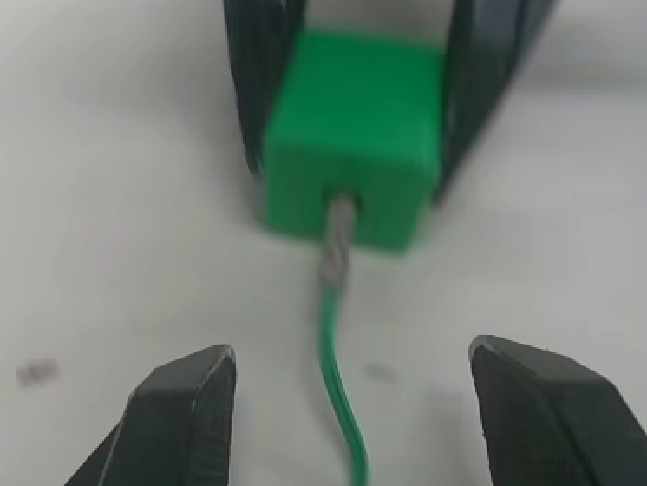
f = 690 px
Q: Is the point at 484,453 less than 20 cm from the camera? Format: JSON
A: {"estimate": true}
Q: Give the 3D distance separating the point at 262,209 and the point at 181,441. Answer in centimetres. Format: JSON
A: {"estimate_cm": 6.8}
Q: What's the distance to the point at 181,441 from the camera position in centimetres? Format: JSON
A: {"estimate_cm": 6.7}
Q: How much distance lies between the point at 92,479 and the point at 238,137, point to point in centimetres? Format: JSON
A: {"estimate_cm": 8.3}
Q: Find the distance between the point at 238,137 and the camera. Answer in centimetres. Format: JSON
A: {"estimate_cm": 13.7}
